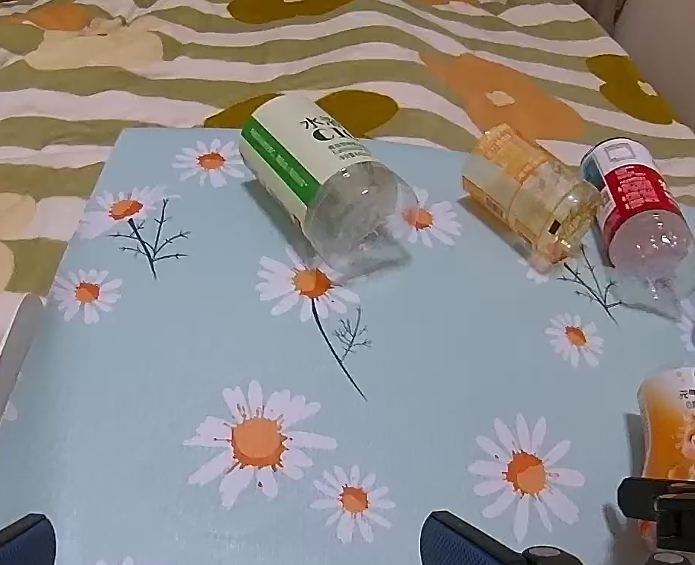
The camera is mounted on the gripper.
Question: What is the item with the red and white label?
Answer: It is a clear plastic bottle lying on its side.

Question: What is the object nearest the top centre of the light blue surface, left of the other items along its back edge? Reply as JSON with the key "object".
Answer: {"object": "plastic bottle"}

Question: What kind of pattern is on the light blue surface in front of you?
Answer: White daisies with orange centres

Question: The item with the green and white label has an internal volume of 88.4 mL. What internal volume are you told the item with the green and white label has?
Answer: 88.4 mL

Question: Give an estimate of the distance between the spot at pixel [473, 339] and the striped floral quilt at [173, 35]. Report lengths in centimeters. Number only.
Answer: 84.7

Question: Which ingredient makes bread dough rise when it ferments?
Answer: Yeast

